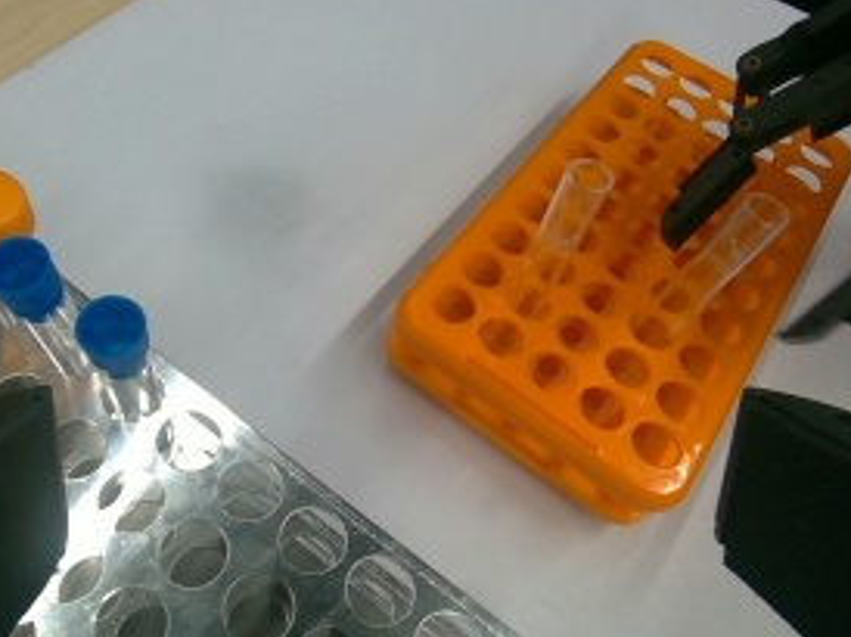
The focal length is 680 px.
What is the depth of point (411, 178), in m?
0.359
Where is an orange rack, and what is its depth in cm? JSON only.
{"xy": [600, 396], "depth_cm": 25.5}
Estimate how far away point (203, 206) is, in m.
0.336
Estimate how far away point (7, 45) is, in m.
0.408
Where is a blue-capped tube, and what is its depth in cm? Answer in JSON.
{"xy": [113, 318], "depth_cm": 16.0}
